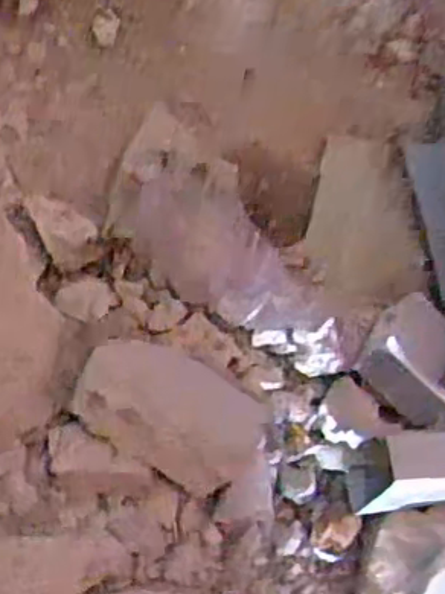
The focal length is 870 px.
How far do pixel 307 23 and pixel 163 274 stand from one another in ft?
0.831

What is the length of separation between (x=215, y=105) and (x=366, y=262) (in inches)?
6.84

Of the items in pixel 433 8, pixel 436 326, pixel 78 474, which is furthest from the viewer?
pixel 433 8

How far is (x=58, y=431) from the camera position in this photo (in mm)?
558

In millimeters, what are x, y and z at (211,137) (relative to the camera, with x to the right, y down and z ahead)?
(-9, -117, 674)

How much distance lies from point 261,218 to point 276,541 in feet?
0.767

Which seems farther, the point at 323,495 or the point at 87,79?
the point at 87,79

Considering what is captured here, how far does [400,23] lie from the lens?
73.1cm

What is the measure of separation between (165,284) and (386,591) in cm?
26.4

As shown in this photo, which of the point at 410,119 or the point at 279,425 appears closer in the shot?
the point at 279,425

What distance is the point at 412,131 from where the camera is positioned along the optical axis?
70.4 centimetres

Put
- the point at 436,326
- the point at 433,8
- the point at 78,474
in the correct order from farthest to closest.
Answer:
1. the point at 433,8
2. the point at 436,326
3. the point at 78,474

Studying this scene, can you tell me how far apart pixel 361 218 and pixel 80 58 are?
25.5 cm

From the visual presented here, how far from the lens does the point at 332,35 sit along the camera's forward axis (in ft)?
2.442

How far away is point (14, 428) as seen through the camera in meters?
0.556

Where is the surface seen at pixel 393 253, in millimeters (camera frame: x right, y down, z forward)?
(134, -32, 702)

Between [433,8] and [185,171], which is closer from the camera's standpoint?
[185,171]

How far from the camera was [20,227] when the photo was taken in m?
0.582

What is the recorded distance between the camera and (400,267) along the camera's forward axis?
697mm

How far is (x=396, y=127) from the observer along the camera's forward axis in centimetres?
71.3

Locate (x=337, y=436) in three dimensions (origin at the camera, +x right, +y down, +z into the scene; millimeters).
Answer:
(79, 96, 597)

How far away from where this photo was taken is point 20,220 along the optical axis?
58.6 cm

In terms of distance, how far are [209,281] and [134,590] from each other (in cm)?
22.0
